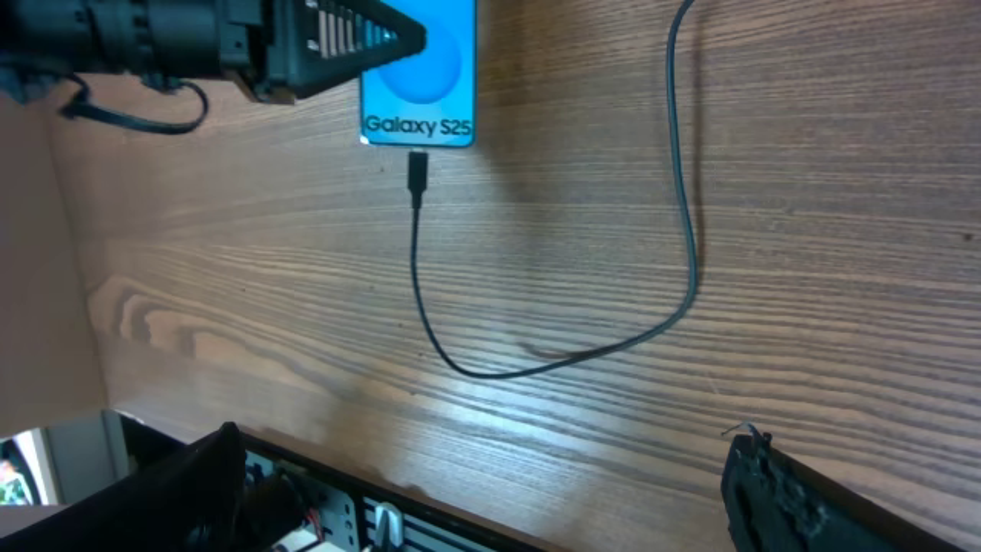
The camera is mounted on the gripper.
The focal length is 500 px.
Image vertical correction to aim the jaws at the phone at pixel (417, 91): Up
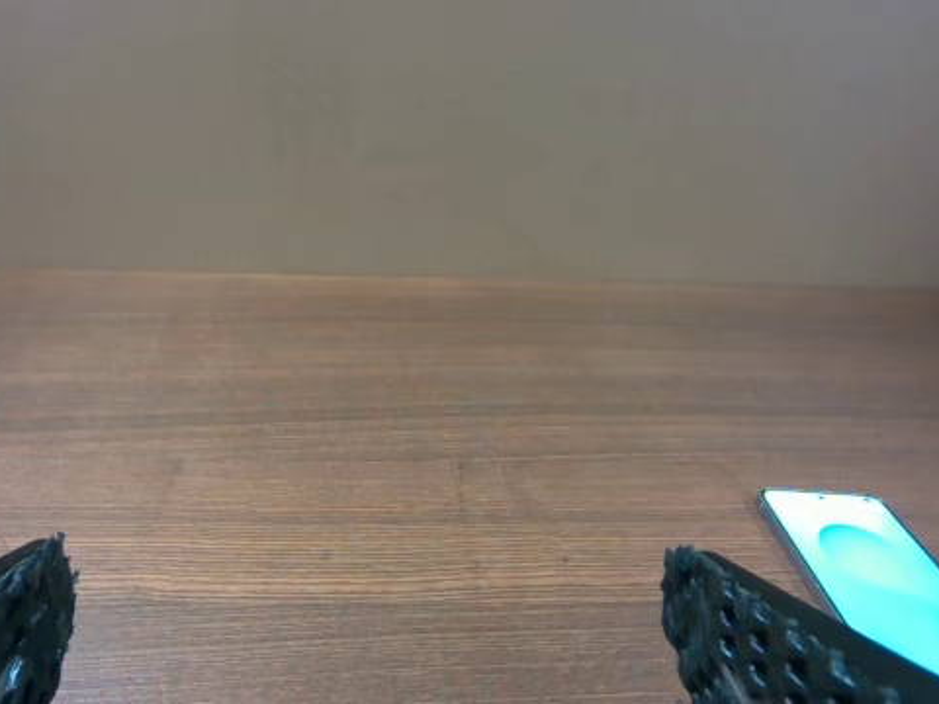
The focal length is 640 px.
Image vertical correction to aim the jaws at the phone at pixel (875, 577): Down
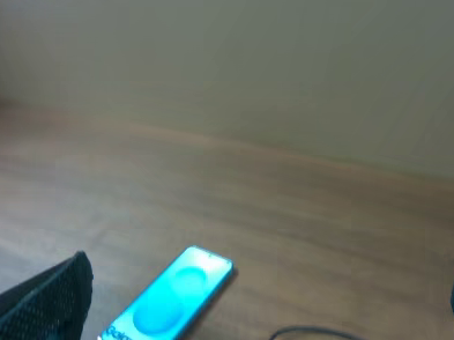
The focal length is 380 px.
Image vertical correction to aim the jaws at the phone at pixel (153, 322): Down
